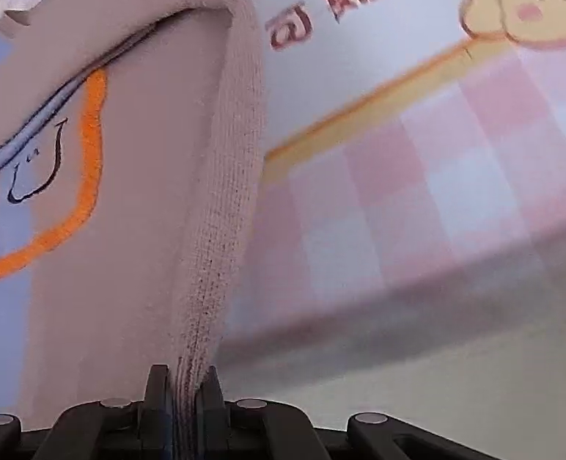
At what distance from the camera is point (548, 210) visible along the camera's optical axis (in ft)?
0.532

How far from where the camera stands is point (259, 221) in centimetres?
22.6

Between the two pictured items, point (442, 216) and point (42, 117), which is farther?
point (42, 117)

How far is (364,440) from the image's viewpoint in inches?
3.32

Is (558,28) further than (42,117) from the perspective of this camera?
No

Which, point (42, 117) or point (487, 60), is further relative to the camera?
point (42, 117)

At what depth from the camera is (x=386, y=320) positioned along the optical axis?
187mm

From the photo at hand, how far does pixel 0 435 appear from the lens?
0.074 m

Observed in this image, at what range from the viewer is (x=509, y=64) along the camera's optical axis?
0.604 feet

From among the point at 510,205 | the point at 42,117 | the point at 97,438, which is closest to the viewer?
the point at 97,438

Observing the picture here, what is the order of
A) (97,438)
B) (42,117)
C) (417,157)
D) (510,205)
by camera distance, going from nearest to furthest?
(97,438) → (510,205) → (417,157) → (42,117)

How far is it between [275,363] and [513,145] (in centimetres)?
12.0

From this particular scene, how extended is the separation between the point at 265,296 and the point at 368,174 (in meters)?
0.061

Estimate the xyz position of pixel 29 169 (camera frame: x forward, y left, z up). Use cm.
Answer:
(31.5, 15.7, 3.9)

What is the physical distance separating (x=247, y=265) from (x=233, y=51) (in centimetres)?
9.1

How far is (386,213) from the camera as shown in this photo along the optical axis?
0.639ft

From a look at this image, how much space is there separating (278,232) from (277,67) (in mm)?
82

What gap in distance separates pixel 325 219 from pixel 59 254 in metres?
0.131

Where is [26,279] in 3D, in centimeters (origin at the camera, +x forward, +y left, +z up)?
(26.0, 13.2, -2.5)

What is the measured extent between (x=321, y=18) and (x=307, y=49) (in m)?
0.018

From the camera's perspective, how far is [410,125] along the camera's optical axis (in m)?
0.200

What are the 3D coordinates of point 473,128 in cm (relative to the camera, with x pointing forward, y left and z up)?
(18.6, -6.9, 3.6)

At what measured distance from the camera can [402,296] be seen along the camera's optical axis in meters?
0.183
